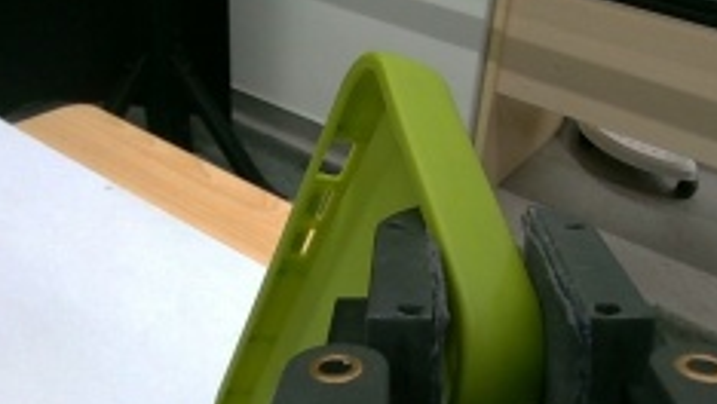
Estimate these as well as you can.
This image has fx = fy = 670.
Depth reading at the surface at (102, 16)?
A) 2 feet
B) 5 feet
B) 5 feet
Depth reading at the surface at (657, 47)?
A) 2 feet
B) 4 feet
B) 4 feet
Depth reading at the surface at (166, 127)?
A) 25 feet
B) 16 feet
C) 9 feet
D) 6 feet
D) 6 feet
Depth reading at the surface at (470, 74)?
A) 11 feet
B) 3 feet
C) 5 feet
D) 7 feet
C) 5 feet
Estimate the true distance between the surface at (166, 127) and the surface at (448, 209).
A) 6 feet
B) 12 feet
A) 6 feet
